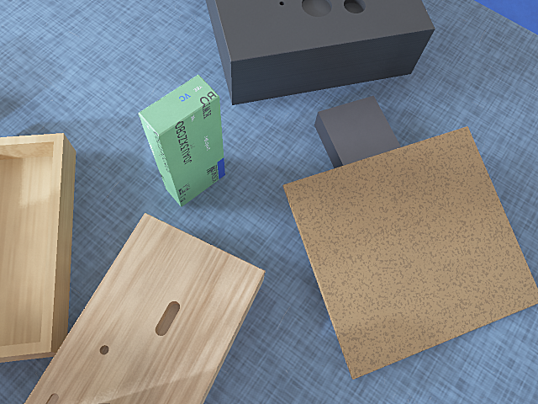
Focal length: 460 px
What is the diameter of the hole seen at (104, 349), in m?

0.006 m

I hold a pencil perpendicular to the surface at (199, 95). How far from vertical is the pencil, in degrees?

0°

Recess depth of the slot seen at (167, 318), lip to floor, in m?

0.011 m

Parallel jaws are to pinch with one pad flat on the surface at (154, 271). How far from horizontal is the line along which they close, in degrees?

90°

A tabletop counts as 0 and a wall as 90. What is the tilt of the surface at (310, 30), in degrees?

0°

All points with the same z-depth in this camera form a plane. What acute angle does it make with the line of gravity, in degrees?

67°

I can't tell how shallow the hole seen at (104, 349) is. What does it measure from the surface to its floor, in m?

0.006 m

